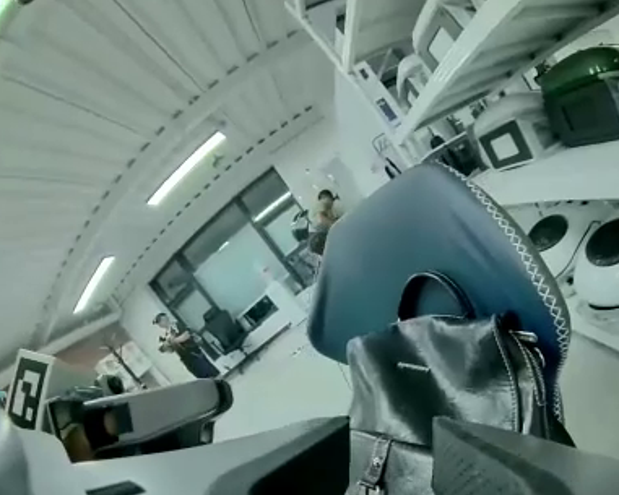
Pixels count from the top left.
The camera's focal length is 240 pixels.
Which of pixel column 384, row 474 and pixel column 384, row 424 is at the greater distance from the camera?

Pixel column 384, row 424

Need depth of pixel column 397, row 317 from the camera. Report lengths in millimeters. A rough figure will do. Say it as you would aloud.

Three hundred forty-seven millimetres

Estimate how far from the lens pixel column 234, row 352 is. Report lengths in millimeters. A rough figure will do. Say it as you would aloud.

Four thousand eight hundred ninety-seven millimetres

